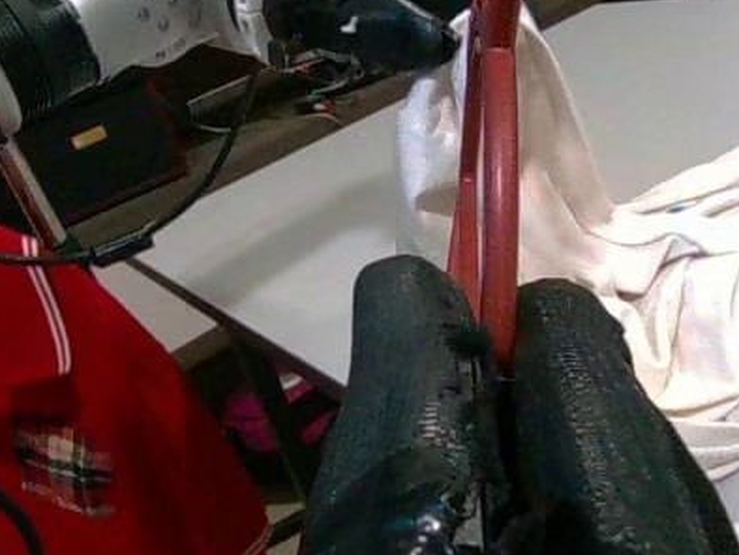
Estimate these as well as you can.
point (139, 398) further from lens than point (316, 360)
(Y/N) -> Y.
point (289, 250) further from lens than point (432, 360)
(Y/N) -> Y.
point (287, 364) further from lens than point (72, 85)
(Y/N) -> Y.
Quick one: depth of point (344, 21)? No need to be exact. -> Roughly 13 inches.
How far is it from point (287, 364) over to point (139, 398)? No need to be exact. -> Roughly 8 inches.
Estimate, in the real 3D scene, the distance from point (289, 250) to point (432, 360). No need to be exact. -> Roughly 18 inches.
